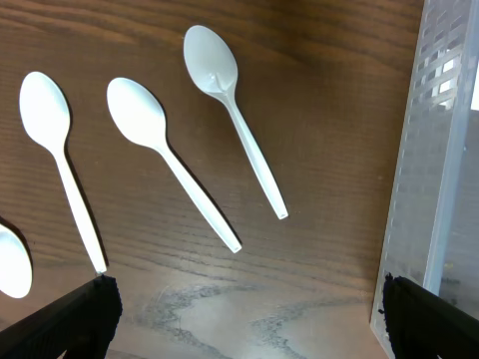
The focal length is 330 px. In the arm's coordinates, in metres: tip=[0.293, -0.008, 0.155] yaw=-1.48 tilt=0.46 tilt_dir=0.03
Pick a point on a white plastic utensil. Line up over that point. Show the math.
White plastic utensil: at (44, 111)
Where the gripper would land: (240, 222)
Offset right in the image ≈ -0.157 m
Offset up in the image ≈ 0.088 m
Image right, in the arm's axes = (cos(yaw), sin(yaw)) = (cos(-1.48), sin(-1.48)) = (0.091, -0.996)
Image up, in the arm's axes = (-sin(yaw), cos(yaw)) = (0.996, 0.091)
Move = offset right × image right + offset up × image up = -0.157 × (0.091, -0.996) + 0.088 × (0.996, 0.091) = (0.073, 0.164) m
Target = tip + move = (0.293, -0.008) + (0.073, 0.164) = (0.366, 0.156) m
Length of the move = √(0.073² + 0.164²) = 0.180 m
Lined up to begin with (within 0.02 m)? 0.180 ≥ 0.02, so no
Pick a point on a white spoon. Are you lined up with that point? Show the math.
White spoon: at (136, 109)
Where the gripper would land: (240, 222)
Offset right in the image ≈ -0.083 m
Offset up in the image ≈ 0.090 m
Image right, in the arm's axes = (cos(yaw), sin(yaw)) = (cos(-1.48), sin(-1.48)) = (0.091, -0.996)
Image up, in the arm's axes = (-sin(yaw), cos(yaw)) = (0.996, 0.091)
Move = offset right × image right + offset up × image up = -0.083 × (0.091, -0.996) + 0.090 × (0.996, 0.091) = (0.082, 0.091) m
Target = tip + move = (0.293, -0.008) + (0.082, 0.091) = (0.375, 0.083) m
Length of the move = √(0.082² + 0.091²) = 0.122 m
Lined up (within 0.02 m)? 0.122 ≥ 0.02, so no
